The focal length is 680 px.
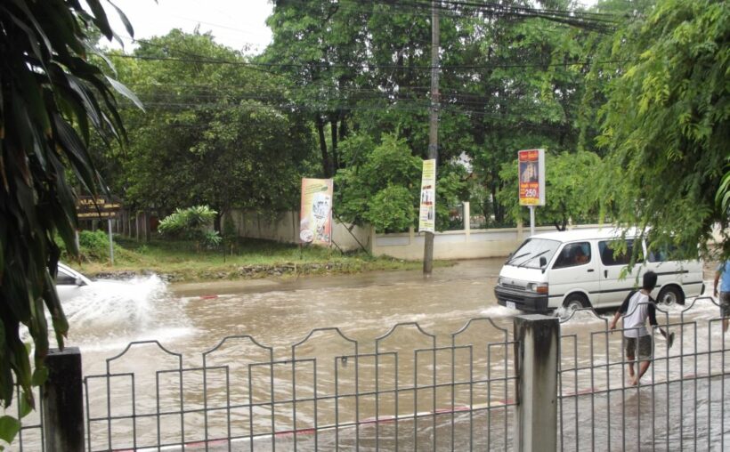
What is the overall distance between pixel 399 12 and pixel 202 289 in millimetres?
13266

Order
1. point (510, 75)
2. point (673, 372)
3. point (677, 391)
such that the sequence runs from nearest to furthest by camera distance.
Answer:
point (677, 391), point (673, 372), point (510, 75)

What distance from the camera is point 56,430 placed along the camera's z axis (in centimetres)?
331

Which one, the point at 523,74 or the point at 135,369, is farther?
the point at 523,74

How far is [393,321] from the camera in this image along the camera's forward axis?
14.2 m

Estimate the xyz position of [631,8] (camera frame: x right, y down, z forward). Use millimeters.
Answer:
(2293, -1872, 5844)

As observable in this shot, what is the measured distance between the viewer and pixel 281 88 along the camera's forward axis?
2641 centimetres

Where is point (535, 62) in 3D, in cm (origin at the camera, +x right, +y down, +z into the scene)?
(669, -641, 2666)

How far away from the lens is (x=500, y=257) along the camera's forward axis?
1112 inches

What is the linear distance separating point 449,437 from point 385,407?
1.80 m

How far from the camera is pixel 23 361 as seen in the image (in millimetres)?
2402

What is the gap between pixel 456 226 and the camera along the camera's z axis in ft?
91.9

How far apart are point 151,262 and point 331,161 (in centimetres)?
1141

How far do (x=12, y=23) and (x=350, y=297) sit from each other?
15.8 m

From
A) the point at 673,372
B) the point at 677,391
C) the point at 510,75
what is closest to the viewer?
the point at 677,391

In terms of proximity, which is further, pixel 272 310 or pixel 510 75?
pixel 510 75

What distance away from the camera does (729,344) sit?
10531 mm

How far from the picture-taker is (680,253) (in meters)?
4.96

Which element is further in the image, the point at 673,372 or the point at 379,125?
the point at 379,125

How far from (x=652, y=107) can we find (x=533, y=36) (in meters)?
22.1

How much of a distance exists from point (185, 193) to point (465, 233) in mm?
11242

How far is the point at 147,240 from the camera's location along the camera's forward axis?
110 feet

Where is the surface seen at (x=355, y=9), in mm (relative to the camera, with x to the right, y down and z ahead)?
(-355, -8229, 25797)
